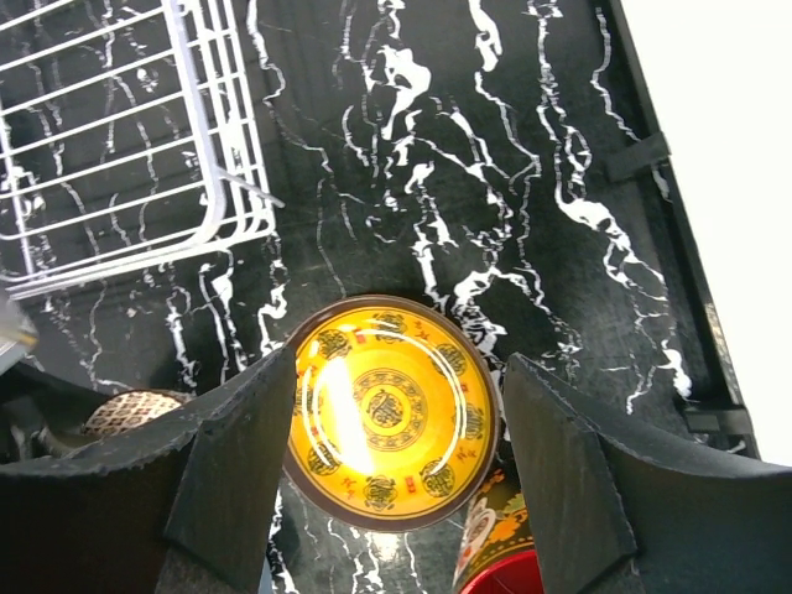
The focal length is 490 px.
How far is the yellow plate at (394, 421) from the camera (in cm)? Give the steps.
Actual size ≈ 14.9 cm
Opposite edges: (388, 530), (397, 299)
Size in pixels = sqrt((397 - 388)^2 + (530 - 299)^2) = 231 px
Depth = focal length * actual size / size in pixels = 490 * 14.9 / 231 = 31.6 cm
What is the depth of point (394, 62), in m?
0.306
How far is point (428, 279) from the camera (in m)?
0.309
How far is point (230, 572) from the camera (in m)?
0.095
